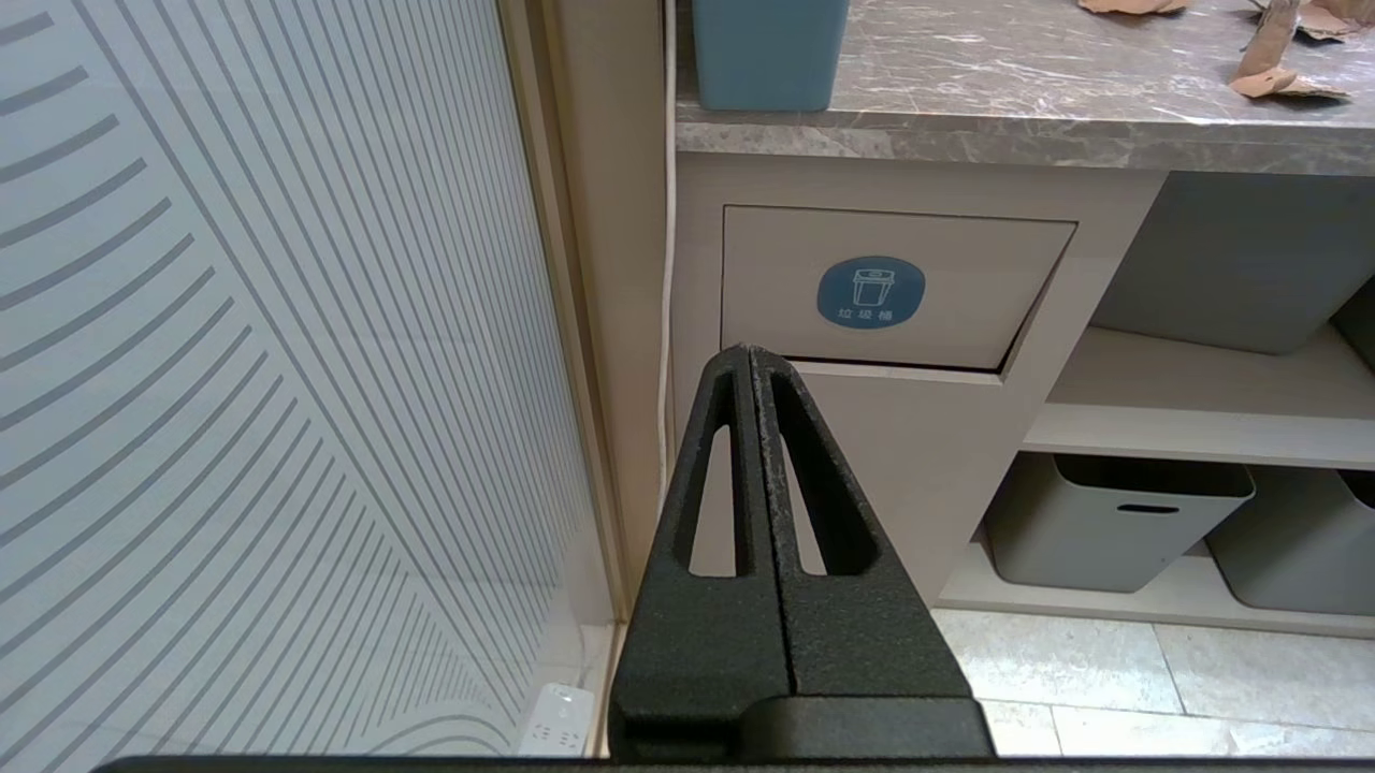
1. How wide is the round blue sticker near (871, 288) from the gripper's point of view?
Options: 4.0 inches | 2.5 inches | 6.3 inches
4.0 inches
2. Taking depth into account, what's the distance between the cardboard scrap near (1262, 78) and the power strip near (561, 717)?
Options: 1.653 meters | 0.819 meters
0.819 meters
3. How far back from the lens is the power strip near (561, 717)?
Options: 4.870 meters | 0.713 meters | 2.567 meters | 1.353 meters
0.713 meters
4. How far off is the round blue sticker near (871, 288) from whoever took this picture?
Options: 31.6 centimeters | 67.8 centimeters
67.8 centimeters
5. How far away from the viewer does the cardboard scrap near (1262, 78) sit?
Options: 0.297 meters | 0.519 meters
0.519 meters
